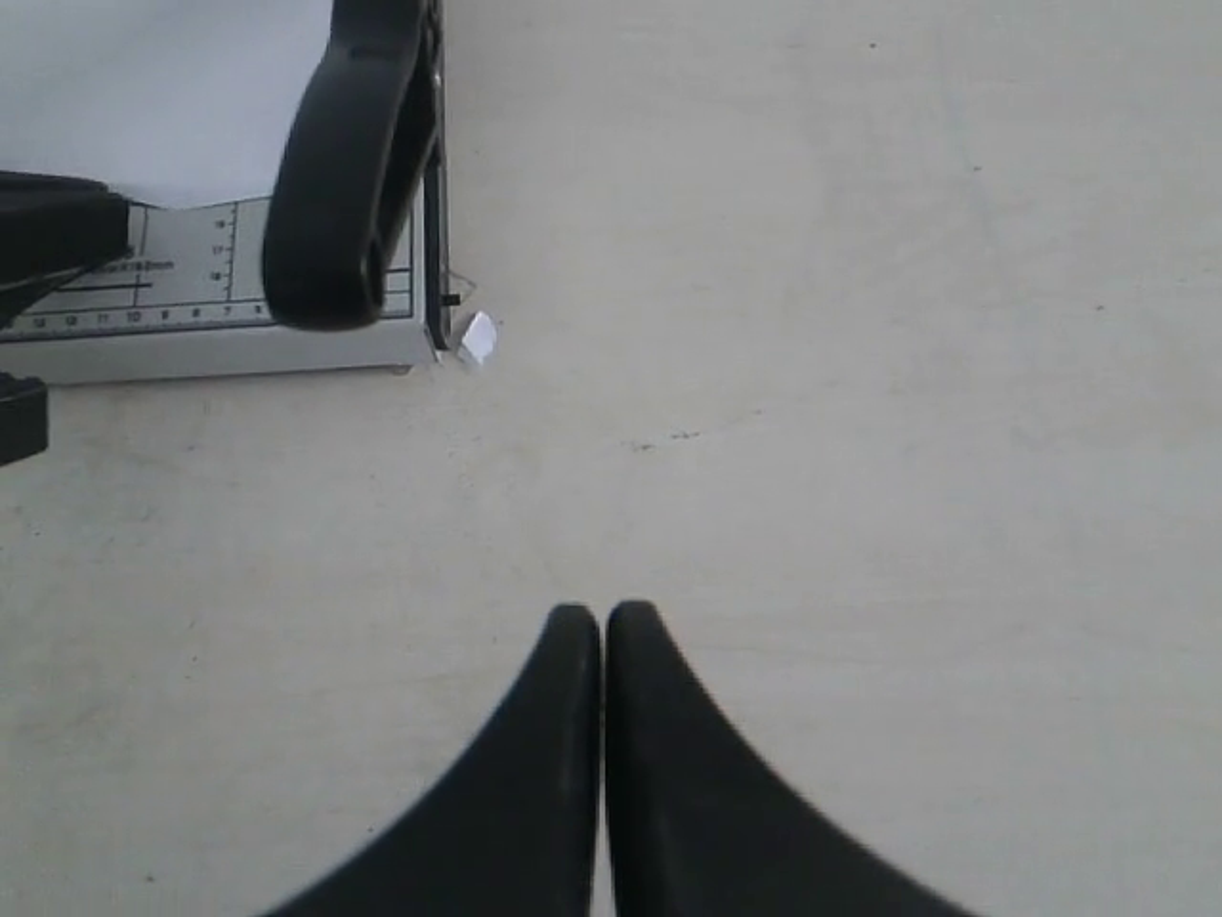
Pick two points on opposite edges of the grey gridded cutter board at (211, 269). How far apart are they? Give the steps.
Real span ≈ 5.7 cm
Edge pixels: (208, 208), (218, 374)
Span in the image = √((218 - 208)² + (374 - 208)²) = 166 px
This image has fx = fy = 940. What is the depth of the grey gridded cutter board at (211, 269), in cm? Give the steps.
Depth = focal length · real span / span in the image = 940 · 5.7 / 166 = 32.3 cm
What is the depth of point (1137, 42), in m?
0.399
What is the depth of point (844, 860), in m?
0.066
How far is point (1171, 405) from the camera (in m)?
0.339
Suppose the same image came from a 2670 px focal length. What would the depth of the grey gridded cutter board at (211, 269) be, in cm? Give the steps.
Depth = focal length · real span / span in the image = 2670 · 5.7 / 166 = 91.7 cm
